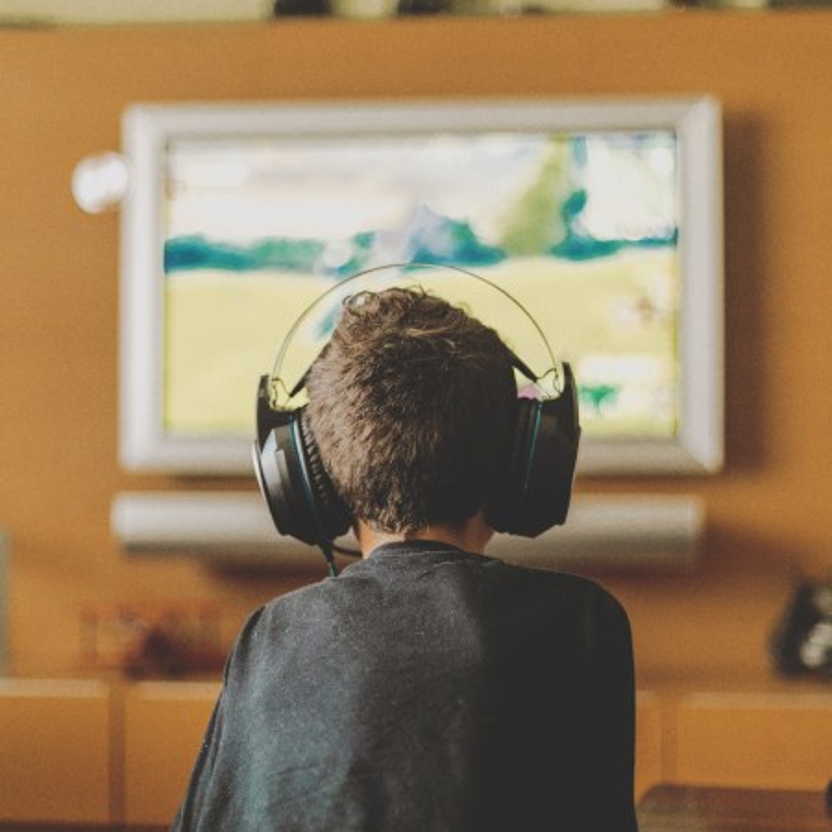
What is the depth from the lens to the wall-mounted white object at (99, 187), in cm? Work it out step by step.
Edges: (99, 153), (99, 213)
Actual span parallel to the image plane ≈ 13.8 cm
Apparent span = 213 - 153 = 60 px
Focal length ≈ 1340 px
Distance from the camera = focal length · actual span / apparent span = 1340 · 13.8 / 60 = 308.2 cm
